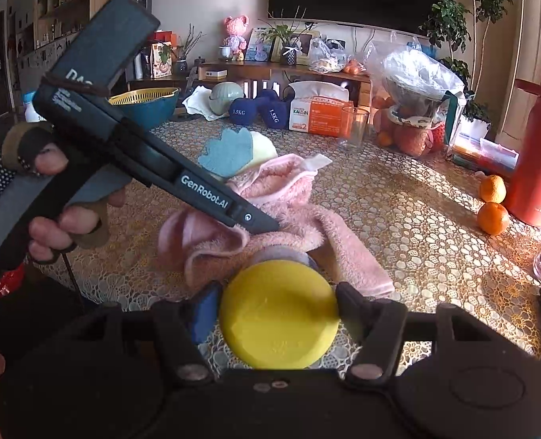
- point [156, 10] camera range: 210.3 centimetres.
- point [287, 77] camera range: 195.1 centimetres.
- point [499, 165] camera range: 45.6 centimetres.
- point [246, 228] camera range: 18.5 centimetres.
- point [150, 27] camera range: 11.6 centimetres.
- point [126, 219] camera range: 33.3 centimetres.
